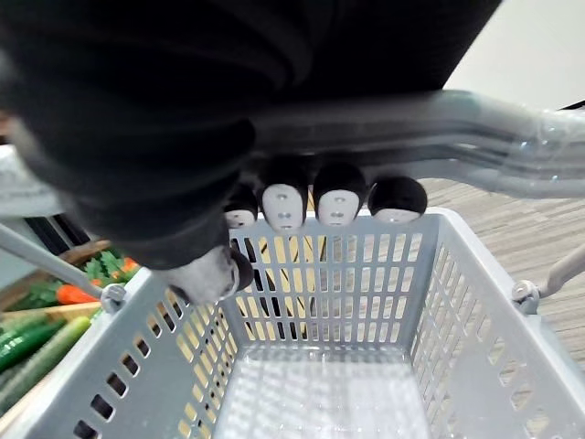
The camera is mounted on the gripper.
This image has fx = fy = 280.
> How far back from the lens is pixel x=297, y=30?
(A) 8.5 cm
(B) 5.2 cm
B
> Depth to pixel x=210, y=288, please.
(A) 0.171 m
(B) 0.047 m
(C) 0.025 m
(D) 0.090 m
D
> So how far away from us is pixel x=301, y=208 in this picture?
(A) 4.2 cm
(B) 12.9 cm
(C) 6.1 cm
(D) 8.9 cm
D
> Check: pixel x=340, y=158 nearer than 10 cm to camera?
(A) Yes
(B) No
A
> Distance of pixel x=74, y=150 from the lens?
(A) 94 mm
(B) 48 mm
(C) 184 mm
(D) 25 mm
B
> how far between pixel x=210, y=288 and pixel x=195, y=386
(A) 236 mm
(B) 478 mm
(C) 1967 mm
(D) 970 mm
A
